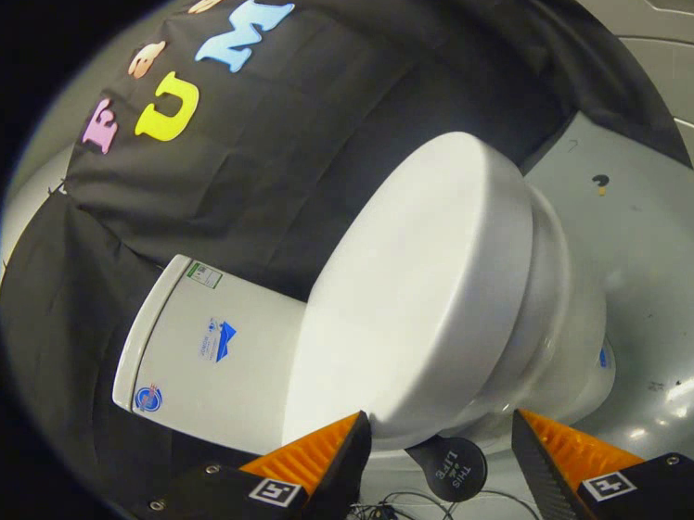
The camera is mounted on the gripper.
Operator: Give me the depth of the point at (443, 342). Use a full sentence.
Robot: The estimated depth of the point at (443, 342) from the camera is 10.9 cm.
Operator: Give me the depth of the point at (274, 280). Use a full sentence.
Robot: The depth at the point at (274, 280) is 116.1 cm.
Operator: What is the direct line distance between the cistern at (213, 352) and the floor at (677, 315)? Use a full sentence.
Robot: distance from the cistern at (213, 352) to the floor at (677, 315) is roughly 72.6 cm
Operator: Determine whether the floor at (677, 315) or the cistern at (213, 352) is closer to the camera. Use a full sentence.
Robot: Looking at the floor at (677, 315) and the cistern at (213, 352), the camera sits closer to the floor.
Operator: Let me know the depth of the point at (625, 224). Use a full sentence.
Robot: In camera coordinates, the point at (625, 224) has a depth of 39.0 cm.
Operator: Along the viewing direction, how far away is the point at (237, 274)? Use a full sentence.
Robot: From the lens, the point at (237, 274) is about 114.0 cm away.
